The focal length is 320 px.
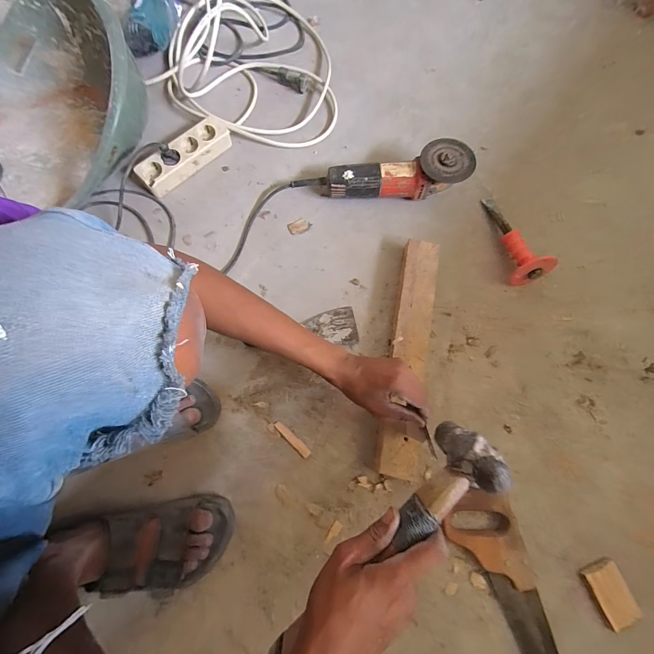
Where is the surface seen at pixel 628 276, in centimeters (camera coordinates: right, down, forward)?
(58.6, -9.8, 61.3)

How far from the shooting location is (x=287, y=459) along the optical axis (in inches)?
19.91

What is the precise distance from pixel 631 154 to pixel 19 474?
1.079 metres

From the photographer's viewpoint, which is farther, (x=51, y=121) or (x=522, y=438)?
(x=51, y=121)

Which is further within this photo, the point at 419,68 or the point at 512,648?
the point at 419,68

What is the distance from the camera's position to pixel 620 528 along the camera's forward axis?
0.488 meters

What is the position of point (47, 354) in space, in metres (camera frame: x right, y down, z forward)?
(-0.110, 0.011, 0.124)

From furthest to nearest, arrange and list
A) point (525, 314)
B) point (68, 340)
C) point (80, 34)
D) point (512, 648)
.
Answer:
point (80, 34), point (525, 314), point (512, 648), point (68, 340)

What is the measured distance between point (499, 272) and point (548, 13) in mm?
751

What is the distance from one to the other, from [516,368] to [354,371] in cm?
33.7

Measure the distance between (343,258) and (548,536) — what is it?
1.852ft

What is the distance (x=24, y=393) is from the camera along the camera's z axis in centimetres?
12.4

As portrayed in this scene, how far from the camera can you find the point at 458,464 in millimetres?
274

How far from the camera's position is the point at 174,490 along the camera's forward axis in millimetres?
493

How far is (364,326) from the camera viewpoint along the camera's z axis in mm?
577

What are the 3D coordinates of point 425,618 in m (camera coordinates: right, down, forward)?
(0.142, 0.419, 0.453)

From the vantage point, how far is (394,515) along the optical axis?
288mm

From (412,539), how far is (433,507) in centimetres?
3.4

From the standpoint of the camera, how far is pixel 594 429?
530 millimetres

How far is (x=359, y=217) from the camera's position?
2.101 ft

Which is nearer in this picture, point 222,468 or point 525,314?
point 222,468

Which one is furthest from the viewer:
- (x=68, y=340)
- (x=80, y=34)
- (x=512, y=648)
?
(x=80, y=34)

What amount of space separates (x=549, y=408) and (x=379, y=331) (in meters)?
0.314
